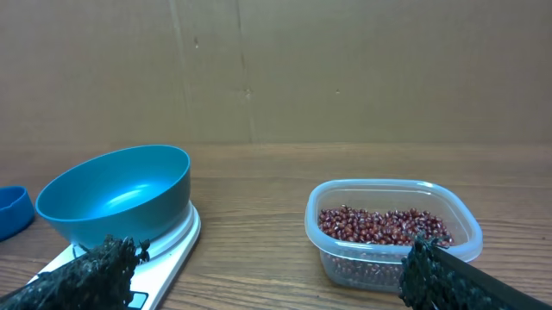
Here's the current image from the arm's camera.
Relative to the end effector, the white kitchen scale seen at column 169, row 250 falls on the left.
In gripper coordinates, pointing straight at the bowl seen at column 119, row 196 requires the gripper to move down.
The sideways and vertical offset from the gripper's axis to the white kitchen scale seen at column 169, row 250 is 0.122 m to the left and 0.166 m down.
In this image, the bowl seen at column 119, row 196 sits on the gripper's left.
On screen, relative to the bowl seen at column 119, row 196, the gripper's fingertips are lower.
